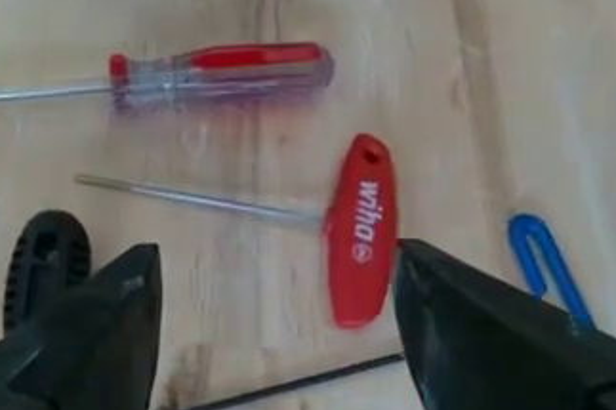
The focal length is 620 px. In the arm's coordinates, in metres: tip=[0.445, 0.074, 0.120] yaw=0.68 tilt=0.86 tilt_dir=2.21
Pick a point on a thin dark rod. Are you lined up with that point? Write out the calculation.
Thin dark rod: pixel (269, 391)
Spot straight below the gripper: (228, 385)
Error right in the image ≈ 0.015 m
Error up in the image ≈ -0.003 m
Image right, in the arm's axes = (cos(yaw), sin(yaw)) = (cos(0.68), sin(0.68)) = (0.778, 0.629)
Image up, in the arm's axes = (-sin(yaw), cos(yaw)) = (-0.629, 0.778)
Move = error right × image right + error up × image up = 0.015 × (0.778, 0.629) + (-0.003) × (-0.629, 0.778) = (0.014, 0.007) m
New position = tip + move = (0.445, 0.074) + (0.014, 0.007) = (0.459, 0.081) m
Length of the move = √(0.014² + 0.007²) = 0.016 m
Lined up (within 0.02 m)? 0.016 < 0.02, so yes
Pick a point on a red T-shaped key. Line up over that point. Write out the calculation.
Red T-shaped key: pixel (359, 231)
Spot straight below the gripper: (228, 385)
Error right in the image ≈ 0.047 m
Error up in the image ≈ 0.052 m
Image right, in the arm's axes = (cos(yaw), sin(yaw)) = (cos(0.68), sin(0.68)) = (0.778, 0.629)
Image up, in the arm's axes = (-sin(yaw), cos(yaw)) = (-0.629, 0.778)
Move = error right × image right + error up × image up = 0.047 × (0.778, 0.629) + 0.052 × (-0.629, 0.778) = (0.004, 0.070) m
New position = tip + move = (0.445, 0.074) + (0.004, 0.070) = (0.449, 0.144) m
Length of the move = √(0.004² + 0.070²) = 0.070 m
Already lined up (within 0.02 m)? 0.070 ≥ 0.02, so no
